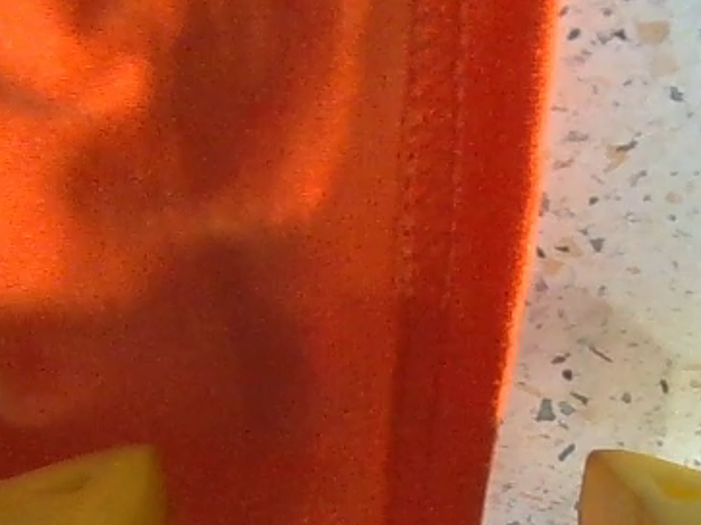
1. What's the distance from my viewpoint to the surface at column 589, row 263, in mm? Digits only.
93
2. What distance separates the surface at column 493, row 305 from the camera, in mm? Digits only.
93
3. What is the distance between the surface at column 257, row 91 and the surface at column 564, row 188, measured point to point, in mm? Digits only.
38
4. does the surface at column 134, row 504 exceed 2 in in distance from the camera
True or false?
True
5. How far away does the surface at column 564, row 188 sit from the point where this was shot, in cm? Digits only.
8.9
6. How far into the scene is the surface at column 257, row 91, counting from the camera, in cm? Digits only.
8.7
